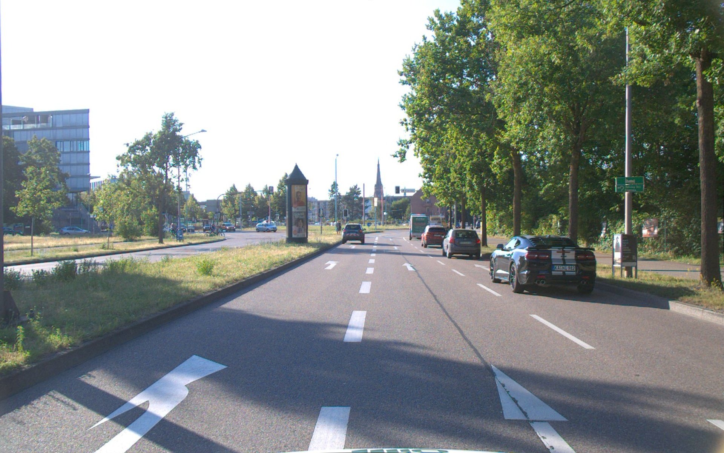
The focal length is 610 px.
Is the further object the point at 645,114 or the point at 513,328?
the point at 645,114

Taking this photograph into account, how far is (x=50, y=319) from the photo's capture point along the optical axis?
8.73m

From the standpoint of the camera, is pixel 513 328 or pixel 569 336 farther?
pixel 513 328

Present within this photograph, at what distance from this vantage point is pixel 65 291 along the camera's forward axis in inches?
457

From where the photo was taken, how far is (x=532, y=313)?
1096 cm

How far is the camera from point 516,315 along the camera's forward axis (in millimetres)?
10640

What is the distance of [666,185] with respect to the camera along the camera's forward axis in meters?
27.4

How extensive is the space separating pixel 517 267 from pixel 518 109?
11.1m

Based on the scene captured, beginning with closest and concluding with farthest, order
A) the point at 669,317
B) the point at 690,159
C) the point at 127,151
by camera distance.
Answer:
1. the point at 669,317
2. the point at 690,159
3. the point at 127,151

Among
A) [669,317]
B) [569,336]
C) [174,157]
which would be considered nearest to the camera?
[569,336]

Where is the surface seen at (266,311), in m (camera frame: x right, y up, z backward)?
(-1.82, -1.51, -10.87)

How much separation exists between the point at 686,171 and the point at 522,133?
790 cm

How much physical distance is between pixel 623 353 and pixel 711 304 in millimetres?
4574

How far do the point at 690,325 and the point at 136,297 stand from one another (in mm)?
9283

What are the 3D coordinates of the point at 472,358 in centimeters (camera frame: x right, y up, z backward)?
(123, -152, -717)

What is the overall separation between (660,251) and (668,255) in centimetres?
239

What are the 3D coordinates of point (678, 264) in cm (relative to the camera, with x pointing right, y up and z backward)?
(1148, -145, -2253)

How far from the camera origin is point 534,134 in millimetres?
24308

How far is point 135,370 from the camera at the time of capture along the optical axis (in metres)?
6.52

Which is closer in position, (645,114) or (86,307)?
(86,307)

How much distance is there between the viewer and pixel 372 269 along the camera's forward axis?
21.7 m

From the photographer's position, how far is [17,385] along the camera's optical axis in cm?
551

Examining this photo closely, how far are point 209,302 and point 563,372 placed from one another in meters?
7.31
